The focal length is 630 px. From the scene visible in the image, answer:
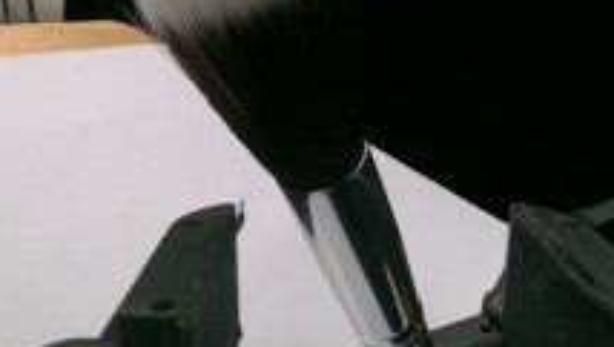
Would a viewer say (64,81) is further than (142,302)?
Yes

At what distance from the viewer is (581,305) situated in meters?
0.08

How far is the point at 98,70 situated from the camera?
0.49 m

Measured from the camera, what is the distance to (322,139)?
7.5 cm

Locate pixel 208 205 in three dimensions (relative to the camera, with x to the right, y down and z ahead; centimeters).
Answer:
(-6.0, 1.9, 37.6)

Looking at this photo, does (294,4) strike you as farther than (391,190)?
No

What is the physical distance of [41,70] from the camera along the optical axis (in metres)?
0.46

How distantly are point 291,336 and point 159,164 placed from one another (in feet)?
0.51

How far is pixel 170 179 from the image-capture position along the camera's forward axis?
0.39 meters

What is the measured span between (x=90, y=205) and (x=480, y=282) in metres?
0.24

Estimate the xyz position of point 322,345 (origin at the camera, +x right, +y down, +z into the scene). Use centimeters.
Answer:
(0.8, 8.4, 30.0)

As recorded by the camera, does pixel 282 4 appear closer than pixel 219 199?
Yes

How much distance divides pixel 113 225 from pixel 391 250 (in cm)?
26.1

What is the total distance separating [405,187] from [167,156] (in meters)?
0.18

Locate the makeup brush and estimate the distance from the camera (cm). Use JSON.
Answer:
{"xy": [331, 176], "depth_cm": 8.1}

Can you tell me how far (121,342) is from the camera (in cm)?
7.0

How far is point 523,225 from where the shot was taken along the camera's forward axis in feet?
0.32

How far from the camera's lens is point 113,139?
40.6 centimetres
